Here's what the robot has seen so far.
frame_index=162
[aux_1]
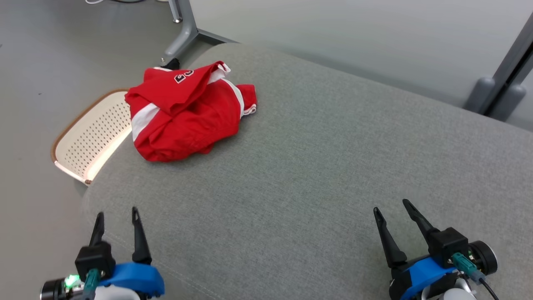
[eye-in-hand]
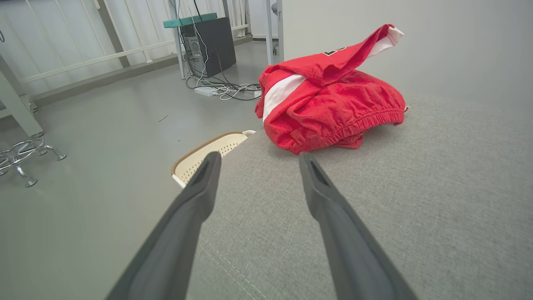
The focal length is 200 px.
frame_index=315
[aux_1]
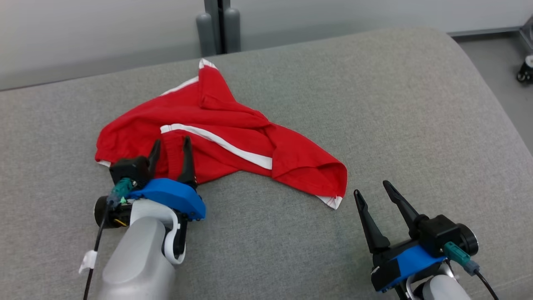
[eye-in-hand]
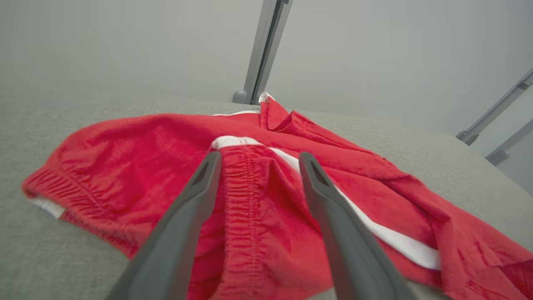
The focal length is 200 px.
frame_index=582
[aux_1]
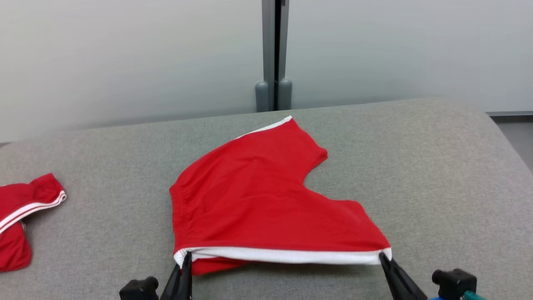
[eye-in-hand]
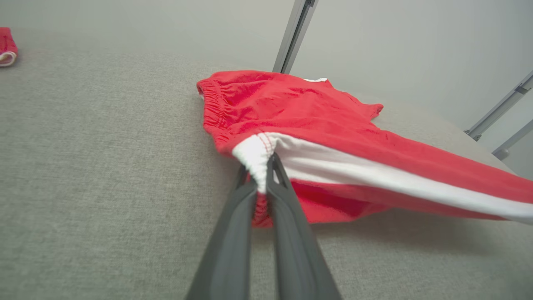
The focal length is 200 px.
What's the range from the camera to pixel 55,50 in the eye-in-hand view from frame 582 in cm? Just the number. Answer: 24.2
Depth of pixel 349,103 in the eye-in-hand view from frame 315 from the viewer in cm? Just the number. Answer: 68.1
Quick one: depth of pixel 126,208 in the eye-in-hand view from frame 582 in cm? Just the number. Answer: 13.2
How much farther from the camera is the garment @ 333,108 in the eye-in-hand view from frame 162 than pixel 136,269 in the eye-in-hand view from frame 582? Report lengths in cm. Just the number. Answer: 12.8
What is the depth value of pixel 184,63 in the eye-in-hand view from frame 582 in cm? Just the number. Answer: 31.1
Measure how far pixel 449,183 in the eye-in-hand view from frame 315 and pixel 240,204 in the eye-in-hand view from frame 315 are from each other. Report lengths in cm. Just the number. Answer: 32.3
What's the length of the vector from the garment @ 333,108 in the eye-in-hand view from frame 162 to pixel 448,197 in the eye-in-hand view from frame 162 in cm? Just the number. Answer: 15.0
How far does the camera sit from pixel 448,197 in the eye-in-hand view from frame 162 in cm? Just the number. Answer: 19.8
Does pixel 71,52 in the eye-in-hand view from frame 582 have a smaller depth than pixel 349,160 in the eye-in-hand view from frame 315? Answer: no
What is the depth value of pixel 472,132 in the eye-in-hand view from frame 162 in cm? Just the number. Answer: 27.3
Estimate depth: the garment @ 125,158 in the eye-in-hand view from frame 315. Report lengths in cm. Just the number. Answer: 13.8
